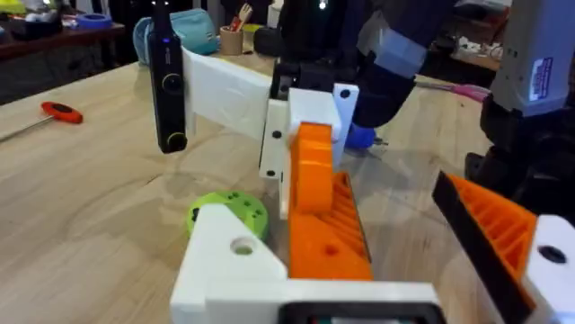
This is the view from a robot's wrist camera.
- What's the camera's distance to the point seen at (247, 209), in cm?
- about 34.4 centimetres
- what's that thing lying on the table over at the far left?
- a screwdriver with a red-orange handle
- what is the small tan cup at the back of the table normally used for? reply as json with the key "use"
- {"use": "holding utensils or tools upright"}
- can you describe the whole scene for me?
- it's a close-up view over a light wooden table, with white and orange gripper parts in the foreground and dark robot arm parts behind them. a round green object sits on the table near the gripper, and there are various items along the back. the background looks like a cluttered workspace.
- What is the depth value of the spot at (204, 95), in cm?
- about 25.3 centimetres
